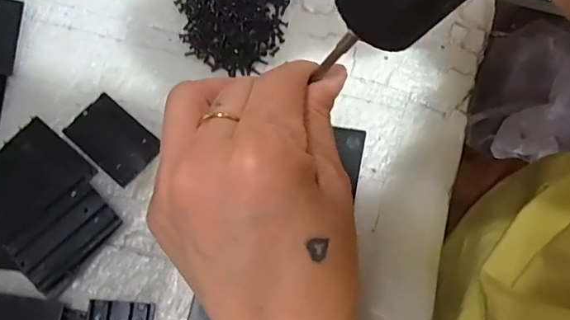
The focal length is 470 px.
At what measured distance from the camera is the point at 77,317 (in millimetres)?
250

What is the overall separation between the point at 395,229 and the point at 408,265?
0.83 inches

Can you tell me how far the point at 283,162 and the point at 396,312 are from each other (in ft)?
0.503

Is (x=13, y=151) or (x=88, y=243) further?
(x=13, y=151)

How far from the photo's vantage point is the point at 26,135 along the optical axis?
0.921ft

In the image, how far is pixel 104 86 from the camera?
0.979ft

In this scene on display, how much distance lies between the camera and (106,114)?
288 mm

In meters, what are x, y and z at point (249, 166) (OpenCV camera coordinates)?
(-0.010, 0.002, 0.140)

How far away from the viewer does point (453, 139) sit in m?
0.294

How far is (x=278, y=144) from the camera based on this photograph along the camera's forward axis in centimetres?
14.4

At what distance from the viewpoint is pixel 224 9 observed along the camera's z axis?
309mm

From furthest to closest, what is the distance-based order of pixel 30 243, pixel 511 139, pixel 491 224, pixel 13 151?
pixel 511 139
pixel 491 224
pixel 13 151
pixel 30 243

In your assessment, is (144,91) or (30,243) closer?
(30,243)

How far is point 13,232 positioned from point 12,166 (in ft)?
0.134

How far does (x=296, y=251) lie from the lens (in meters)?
0.148

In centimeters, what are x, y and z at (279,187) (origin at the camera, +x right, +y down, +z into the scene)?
(-0.2, 0.8, 14.2)

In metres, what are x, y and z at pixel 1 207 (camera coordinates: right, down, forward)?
(-0.163, 0.027, 0.265)

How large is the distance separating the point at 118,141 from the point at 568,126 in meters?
0.925

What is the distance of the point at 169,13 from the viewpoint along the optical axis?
12.29 inches

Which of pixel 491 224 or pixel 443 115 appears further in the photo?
pixel 491 224

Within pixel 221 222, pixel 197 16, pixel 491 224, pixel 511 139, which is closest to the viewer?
pixel 221 222

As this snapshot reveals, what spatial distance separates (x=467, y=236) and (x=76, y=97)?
0.951 feet

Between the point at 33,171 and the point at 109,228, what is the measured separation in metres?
0.065
